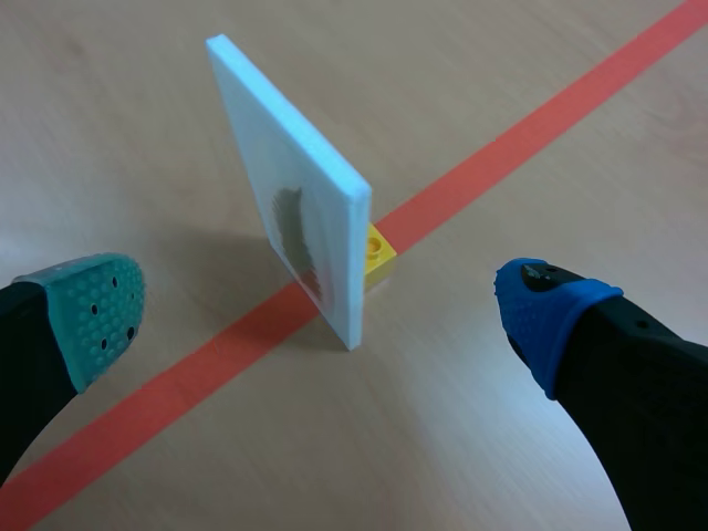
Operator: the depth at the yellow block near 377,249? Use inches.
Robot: From the lens, the yellow block near 377,249 is about 7 inches away.
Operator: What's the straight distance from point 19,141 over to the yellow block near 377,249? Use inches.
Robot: The yellow block near 377,249 lies at a distance from point 19,141 of about 8 inches.
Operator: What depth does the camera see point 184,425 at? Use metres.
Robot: Point 184,425 has a depth from the camera of 0.18 metres.
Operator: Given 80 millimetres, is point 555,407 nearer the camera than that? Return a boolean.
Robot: false
